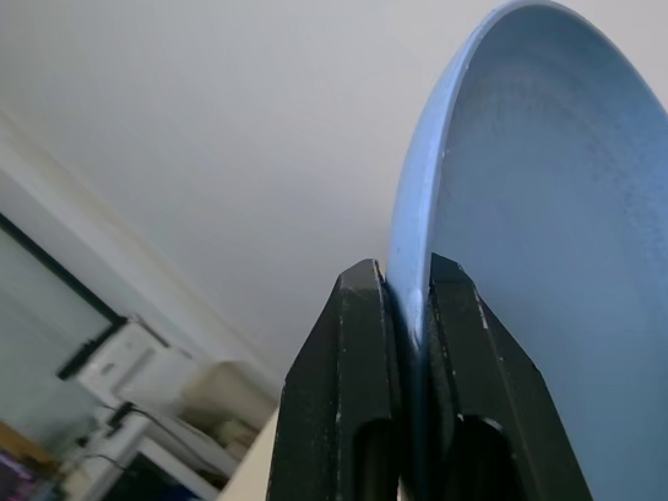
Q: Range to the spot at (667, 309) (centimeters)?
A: 18.4 centimeters
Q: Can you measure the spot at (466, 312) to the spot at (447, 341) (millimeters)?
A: 7 millimeters
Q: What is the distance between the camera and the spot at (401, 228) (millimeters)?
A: 82 millimeters
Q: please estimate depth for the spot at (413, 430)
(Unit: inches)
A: 2.6 inches
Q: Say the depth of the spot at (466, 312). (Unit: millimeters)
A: 70 millimeters
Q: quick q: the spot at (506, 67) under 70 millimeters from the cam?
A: no
